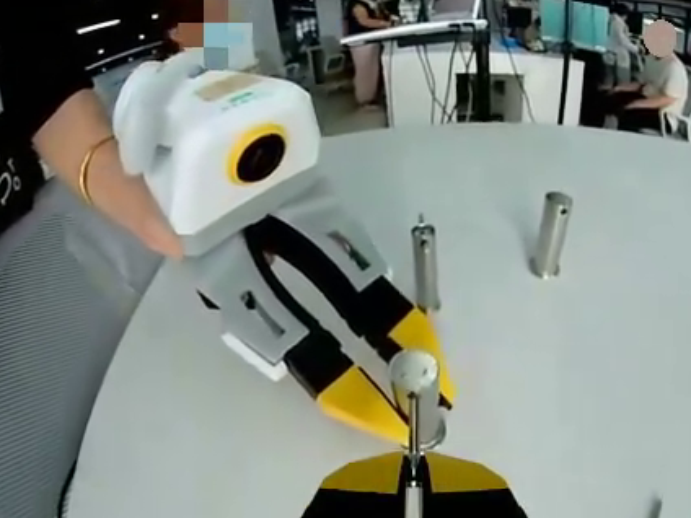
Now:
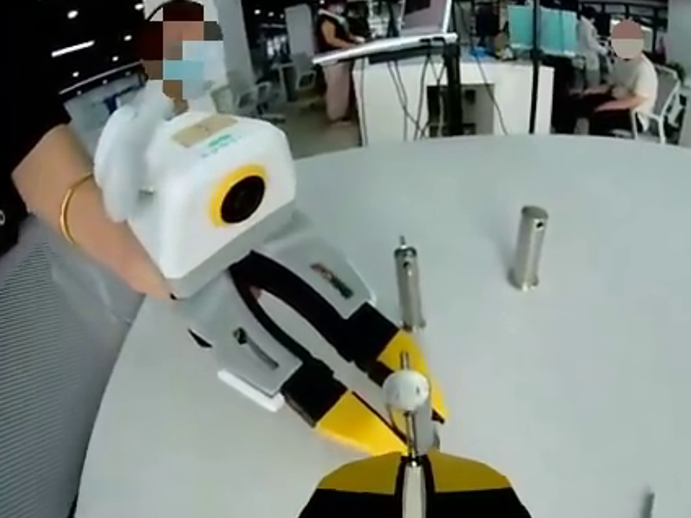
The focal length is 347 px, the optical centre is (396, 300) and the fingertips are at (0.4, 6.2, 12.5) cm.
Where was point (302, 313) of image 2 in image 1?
[315, 282]
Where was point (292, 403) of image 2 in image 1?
[294, 371]
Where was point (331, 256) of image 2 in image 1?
[350, 227]
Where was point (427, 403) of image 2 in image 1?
[434, 386]
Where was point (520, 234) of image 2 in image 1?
[544, 220]
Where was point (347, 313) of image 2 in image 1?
[361, 285]
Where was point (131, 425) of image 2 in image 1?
[136, 397]
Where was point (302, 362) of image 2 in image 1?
[309, 331]
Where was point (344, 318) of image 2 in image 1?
[358, 290]
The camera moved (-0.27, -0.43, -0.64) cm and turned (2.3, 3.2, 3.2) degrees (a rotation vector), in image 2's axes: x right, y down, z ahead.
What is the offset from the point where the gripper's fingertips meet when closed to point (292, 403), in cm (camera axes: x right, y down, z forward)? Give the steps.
Same point in image 1: (294, 371)
Lens distortion: too large to triangulate
Estimated depth ≈ 14.0 cm
Right of the camera ≈ -4.5 cm
Down from the camera ≈ 4.4 cm
Offset = (right, down, depth) - fingertips = (-4.5, 4.4, 14.0) - (0.4, 6.2, 12.5) = (-4.9, -1.8, 1.5) cm
Would closing now pinch that exact spot? maybe
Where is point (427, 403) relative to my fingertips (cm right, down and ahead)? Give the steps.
Same point in image 1: (434, 386)
Lens distortion: small
With the camera's turn undone = (434, 386) rotated by (-2.3, -3.2, -3.2) degrees = (420, 399)
Parallax in x = 420 - 427 = -7 px, too small to triangulate
Estimated depth ≈ 13.4 cm
Right of the camera = (x - centre x) * depth / focal length = (427 - 396) * 13.4 / 347 = 1.2 cm
Down from the camera = (y - centre y) * depth / focal length = (403 - 300) * 13.4 / 347 = 4.0 cm
Offset = (right, down, depth) - fingertips = (1.2, 4.0, 13.4) - (0.4, 6.2, 12.5) = (0.8, -2.2, 0.9) cm
Would closing now pinch that exact spot? no
